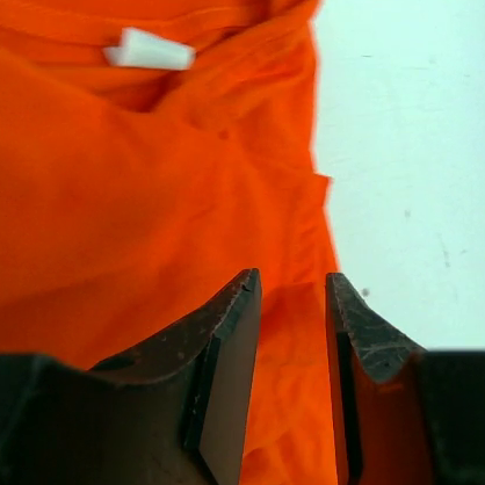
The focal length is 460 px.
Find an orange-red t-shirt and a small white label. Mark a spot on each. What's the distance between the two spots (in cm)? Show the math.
Orange-red t-shirt: at (111, 192), depth ≈ 16.7 cm
Small white label: at (143, 49), depth ≈ 17.2 cm
Difference across the image ≈ 5.5 cm
Depth difference = 17.2 - 16.7 = 0.5 cm
Straight-line distance = √(difference across the image² + depth difference²) = √(5.5² + 0.5²) = 5.5 cm
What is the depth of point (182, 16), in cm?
19.8
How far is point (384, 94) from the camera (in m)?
0.32
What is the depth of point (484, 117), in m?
0.43
